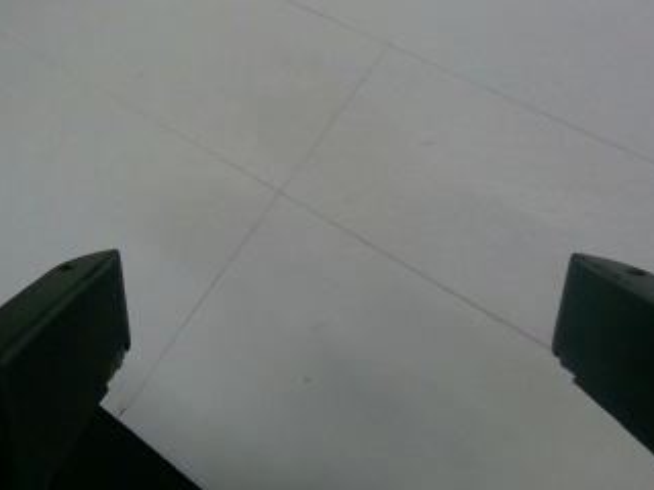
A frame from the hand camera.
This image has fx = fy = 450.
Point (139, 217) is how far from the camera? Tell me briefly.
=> From the lens, point (139, 217) is about 19 cm away.
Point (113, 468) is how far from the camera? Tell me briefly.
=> From the lens, point (113, 468) is about 16 cm away.
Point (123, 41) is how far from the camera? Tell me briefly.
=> From the lens, point (123, 41) is about 22 cm away.
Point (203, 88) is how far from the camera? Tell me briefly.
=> From the lens, point (203, 88) is about 21 cm away.
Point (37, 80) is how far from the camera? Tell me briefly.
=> From the lens, point (37, 80) is about 21 cm away.
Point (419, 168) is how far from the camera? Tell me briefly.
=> From the lens, point (419, 168) is about 19 cm away.
